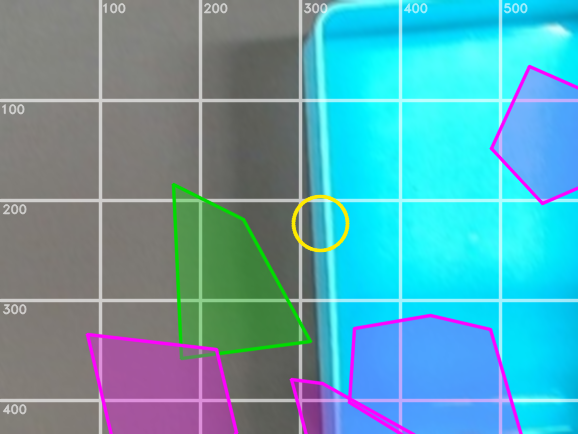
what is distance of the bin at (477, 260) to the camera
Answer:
59.8 cm.
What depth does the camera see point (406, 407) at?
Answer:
60.6 cm.
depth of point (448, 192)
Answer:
58.9 cm.
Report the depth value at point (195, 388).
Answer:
58.3 cm.
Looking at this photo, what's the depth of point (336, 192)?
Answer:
57.9 cm.
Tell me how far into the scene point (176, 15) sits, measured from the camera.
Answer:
54.7 cm.
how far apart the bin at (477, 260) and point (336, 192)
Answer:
11.2 cm.
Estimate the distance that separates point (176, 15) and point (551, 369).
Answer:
36.7 cm.
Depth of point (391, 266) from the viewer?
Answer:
59.0 cm.
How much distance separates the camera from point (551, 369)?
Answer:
61.7 cm.
